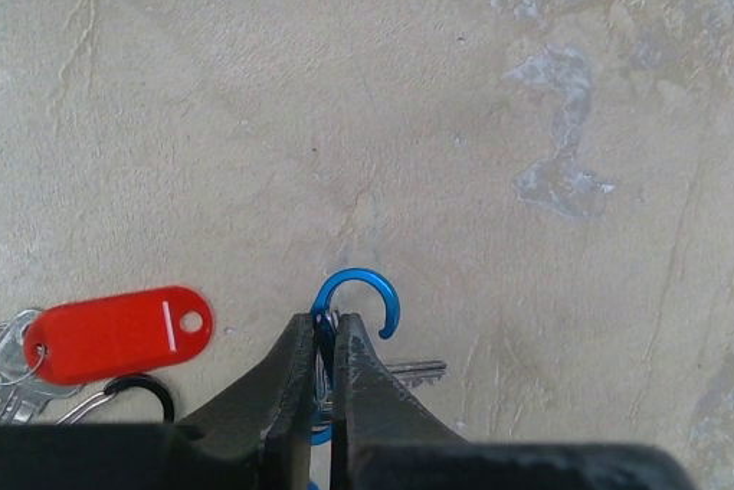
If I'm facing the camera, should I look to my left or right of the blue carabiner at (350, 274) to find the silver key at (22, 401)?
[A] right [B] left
A
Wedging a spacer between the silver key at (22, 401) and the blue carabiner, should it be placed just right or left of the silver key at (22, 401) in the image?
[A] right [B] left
A
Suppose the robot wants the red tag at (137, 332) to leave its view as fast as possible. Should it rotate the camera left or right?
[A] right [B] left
A
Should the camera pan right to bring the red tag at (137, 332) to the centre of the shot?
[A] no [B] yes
A
